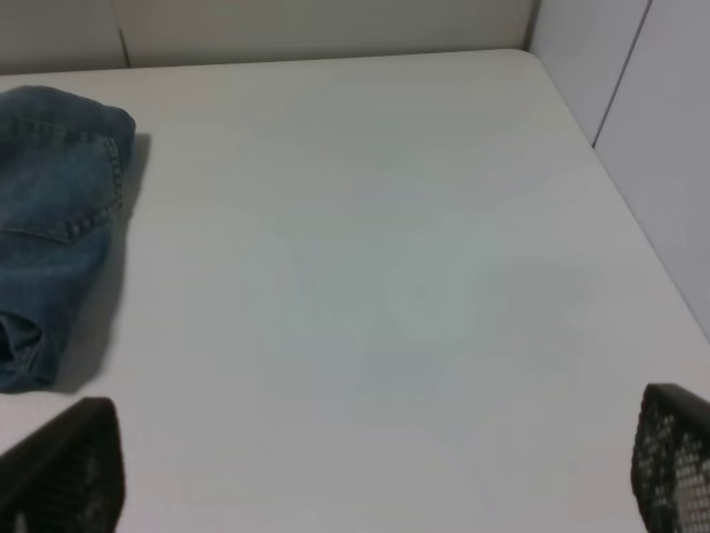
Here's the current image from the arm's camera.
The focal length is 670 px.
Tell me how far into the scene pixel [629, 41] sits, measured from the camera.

0.525m, roughly.

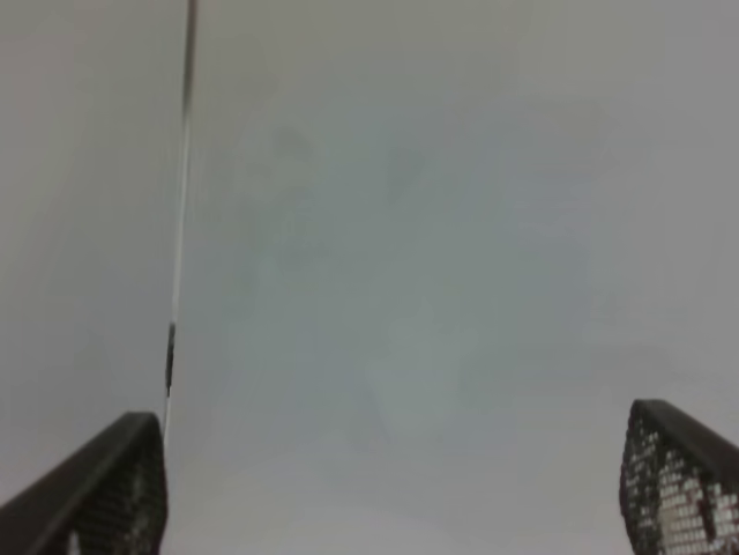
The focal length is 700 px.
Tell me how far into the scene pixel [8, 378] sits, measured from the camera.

0.423m, roughly.

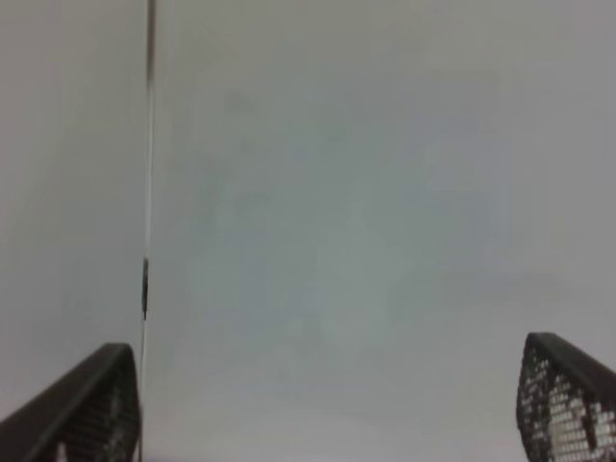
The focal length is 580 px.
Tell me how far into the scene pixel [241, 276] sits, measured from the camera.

0.404m, roughly.

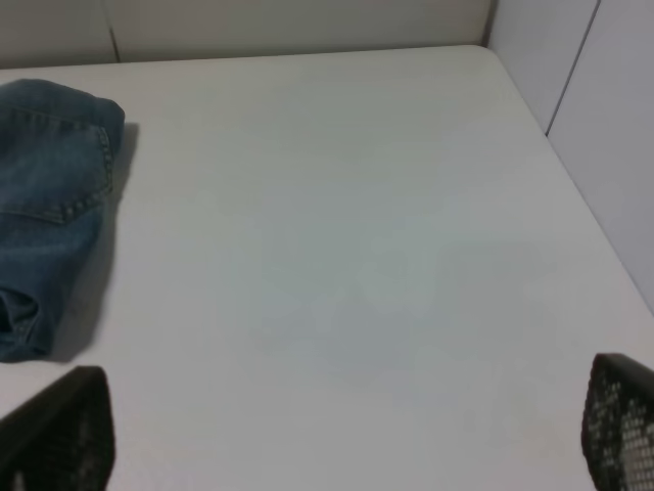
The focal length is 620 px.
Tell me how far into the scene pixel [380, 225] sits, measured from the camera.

0.512m, roughly.

